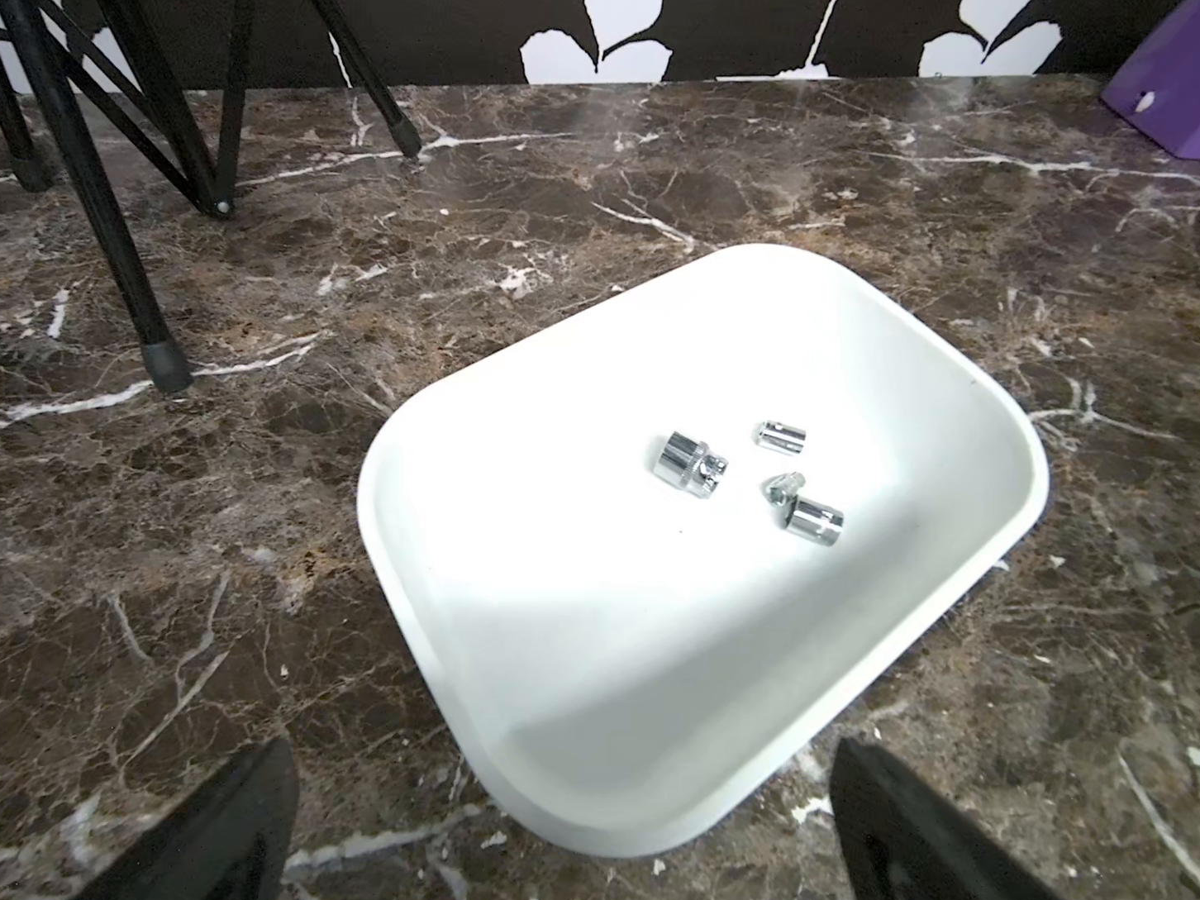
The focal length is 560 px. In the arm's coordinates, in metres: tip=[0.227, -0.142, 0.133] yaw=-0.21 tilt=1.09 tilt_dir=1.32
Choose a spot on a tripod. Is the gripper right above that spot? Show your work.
Tripod: at (52, 64)
Going straight down, the gripper lands at: (555, 805)
Offset right in the image ≈ -0.201 m
Offset up in the image ≈ 0.230 m
Image right, in the arm's axes = (cos(yaw), sin(yaw)) = (cos(-0.21), sin(-0.21)) = (0.978, -0.208)
Image up, in the arm's axes = (-sin(yaw), cos(yaw)) = (0.208, 0.978)
Move = offset right × image right + offset up × image up = -0.201 × (0.978, -0.208) + 0.230 × (0.208, 0.978) = (-0.149, 0.267) m
Target = tip + move = (0.227, -0.142) + (-0.149, 0.267) = (0.078, 0.125) m
Length of the move = √((-0.149)² + 0.267²) = 0.306 m
Lined up (within 0.02 m)? 0.306 ≥ 0.02, so no
